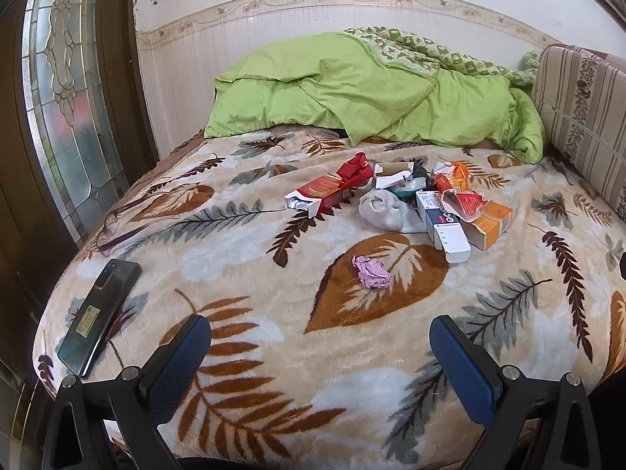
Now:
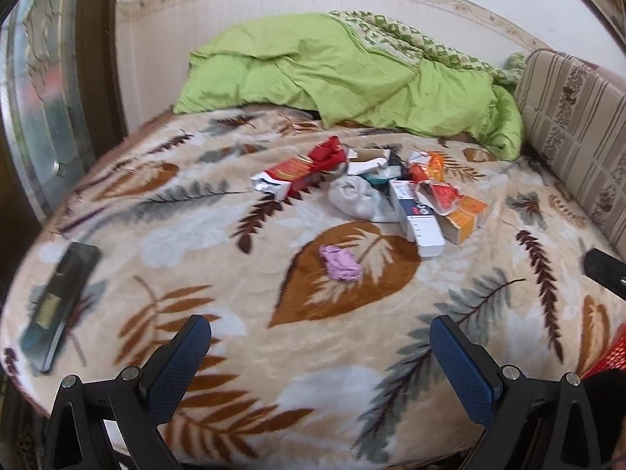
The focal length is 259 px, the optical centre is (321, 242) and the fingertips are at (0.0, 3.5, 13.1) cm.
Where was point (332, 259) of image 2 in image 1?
[363, 268]
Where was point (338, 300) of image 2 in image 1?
[370, 307]
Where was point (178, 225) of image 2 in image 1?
[215, 243]
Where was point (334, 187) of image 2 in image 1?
[363, 202]
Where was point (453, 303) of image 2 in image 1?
[481, 305]
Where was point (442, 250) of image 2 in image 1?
[468, 256]
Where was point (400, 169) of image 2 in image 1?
[424, 180]
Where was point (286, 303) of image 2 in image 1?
[321, 311]
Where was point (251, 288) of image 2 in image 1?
[287, 299]
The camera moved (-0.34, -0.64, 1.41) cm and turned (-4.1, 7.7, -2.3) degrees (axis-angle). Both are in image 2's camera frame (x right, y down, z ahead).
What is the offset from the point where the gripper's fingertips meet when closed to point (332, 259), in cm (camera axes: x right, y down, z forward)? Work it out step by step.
In image 1: (363, 268)
Lens distortion: small
With the camera's turn undone = (363, 268) rotated by (4.1, -7.7, 2.3) degrees = (327, 250)
Parallax in y = 250 - 259 = -9 px, too small to triangulate
Estimated depth: about 23.2 cm
Right of the camera = (x - centre x) * depth / focal length = (332 - 321) * 23.2 / 259 = 1.0 cm
Down from the camera = (y - centre y) * depth / focal length = (259 - 242) * 23.2 / 259 = 1.5 cm
From the fingertips = (right, down, depth) - fingertips = (1.0, 1.5, 23.2) - (0.0, 3.5, 13.1) = (1.0, -2.0, 10.1) cm
Between the fingers? no
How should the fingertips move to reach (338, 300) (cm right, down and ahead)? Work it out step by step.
In image 1: (370, 307)
Lens distortion: too large to triangulate
Estimated depth: about 21.3 cm
Right of the camera: about 1.5 cm
Down from the camera: about 4.9 cm
From the fingertips = (right, down, depth) - fingertips = (1.5, 4.9, 21.3) - (0.0, 3.5, 13.1) = (1.5, 1.4, 8.2) cm
Between the fingers? no
